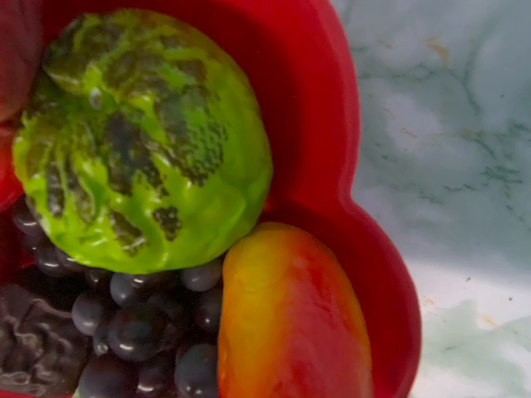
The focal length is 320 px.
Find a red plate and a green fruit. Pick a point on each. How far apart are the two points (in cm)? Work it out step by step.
Red plate: at (255, 1), depth ≈ 8.4 cm
Green fruit: at (143, 164), depth ≈ 7.4 cm
Gap in the image plane ≈ 4.9 cm
Depth gap = 8.4 − 7.4 = 1.0 cm
Distance = √(gap in the image plane² + depth gap²) = √(4.9² + 1.0²) = 5.0 cm
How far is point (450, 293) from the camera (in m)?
0.137
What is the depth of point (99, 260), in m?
0.087
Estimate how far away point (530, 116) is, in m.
0.113
